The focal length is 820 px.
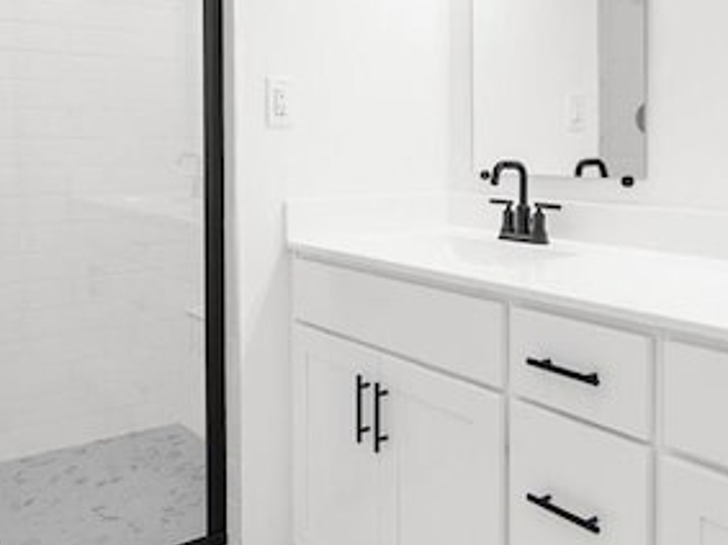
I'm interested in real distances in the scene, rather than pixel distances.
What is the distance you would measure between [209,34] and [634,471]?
4.66ft

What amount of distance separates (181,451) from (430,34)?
132 cm

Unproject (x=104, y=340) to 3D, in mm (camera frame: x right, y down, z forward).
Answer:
(-680, 165, 2244)

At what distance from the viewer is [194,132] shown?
2.05 meters

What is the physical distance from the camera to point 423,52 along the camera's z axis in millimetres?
2285

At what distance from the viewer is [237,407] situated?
2.12 metres

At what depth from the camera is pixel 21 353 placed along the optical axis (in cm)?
207

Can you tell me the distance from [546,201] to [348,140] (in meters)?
0.55

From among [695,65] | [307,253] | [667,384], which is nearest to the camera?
[667,384]

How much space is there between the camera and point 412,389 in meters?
1.68

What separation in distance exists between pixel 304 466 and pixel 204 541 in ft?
1.06

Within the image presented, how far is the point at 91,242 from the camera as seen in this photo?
7.04ft

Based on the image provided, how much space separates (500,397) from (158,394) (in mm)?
1107

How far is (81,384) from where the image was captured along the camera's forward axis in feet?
7.37

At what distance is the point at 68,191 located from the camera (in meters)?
2.03

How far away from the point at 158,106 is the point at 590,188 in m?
1.10

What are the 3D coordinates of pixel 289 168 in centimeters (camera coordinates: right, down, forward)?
(-19, -28, 210)

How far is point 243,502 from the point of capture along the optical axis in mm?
2149

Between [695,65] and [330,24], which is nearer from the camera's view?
[695,65]

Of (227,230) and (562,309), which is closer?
(562,309)

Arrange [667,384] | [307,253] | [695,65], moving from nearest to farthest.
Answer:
1. [667,384]
2. [695,65]
3. [307,253]

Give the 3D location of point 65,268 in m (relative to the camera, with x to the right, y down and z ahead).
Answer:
(-0.75, -0.02, 2.12)
